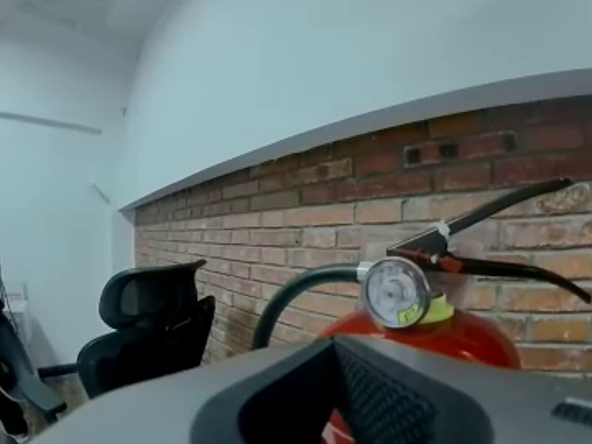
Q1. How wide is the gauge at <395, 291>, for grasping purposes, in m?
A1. 0.036 metres

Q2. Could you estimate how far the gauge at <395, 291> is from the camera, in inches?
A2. 4.9 inches

